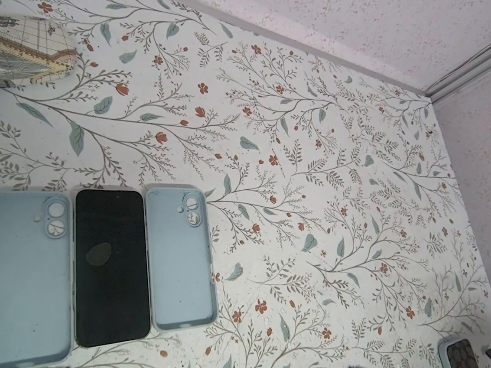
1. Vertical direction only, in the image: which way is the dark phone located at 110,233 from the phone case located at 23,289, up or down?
up
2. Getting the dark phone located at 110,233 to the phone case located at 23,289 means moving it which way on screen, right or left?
left
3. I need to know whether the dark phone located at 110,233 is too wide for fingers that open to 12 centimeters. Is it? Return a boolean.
False
